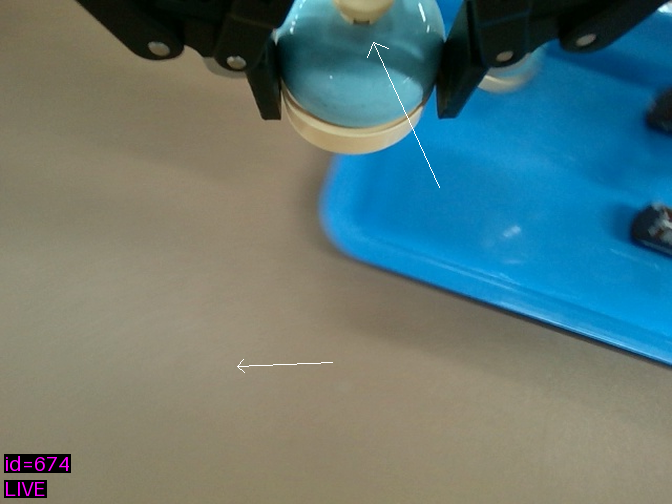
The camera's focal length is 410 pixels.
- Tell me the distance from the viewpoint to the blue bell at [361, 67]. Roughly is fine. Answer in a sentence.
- From the viewpoint of this photo, the blue bell at [361, 67] is 0.13 meters away.
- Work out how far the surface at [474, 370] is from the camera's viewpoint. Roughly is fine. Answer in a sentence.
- In camera coordinates, the surface at [474, 370] has a depth of 0.28 meters.
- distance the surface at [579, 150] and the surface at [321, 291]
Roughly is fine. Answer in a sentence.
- Measured in 3D, the distance from the surface at [579, 150] to the surface at [321, 291] is 0.22 meters.
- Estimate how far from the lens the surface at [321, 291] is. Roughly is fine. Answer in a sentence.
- The distance between the camera and the surface at [321, 291] comes out to 0.28 meters.
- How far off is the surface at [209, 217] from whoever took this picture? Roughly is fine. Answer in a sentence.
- The range from the camera to the surface at [209, 217] is 0.29 meters.
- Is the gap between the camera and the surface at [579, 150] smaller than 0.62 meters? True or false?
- True.
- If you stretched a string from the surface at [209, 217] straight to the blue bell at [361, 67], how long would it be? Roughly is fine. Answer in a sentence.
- Measured point to point, the surface at [209, 217] and the blue bell at [361, 67] are 0.19 meters apart.
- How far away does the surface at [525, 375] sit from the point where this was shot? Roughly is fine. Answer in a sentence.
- The distance between the camera and the surface at [525, 375] comes out to 0.28 meters.
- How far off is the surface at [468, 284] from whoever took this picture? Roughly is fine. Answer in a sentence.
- The distance from the camera to the surface at [468, 284] is 0.25 meters.
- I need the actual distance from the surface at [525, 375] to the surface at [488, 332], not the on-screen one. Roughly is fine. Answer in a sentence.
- distance from the surface at [525, 375] to the surface at [488, 332] is roughly 0.04 meters
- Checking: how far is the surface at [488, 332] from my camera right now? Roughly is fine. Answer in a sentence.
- The photo places the surface at [488, 332] at a depth of 0.28 meters.
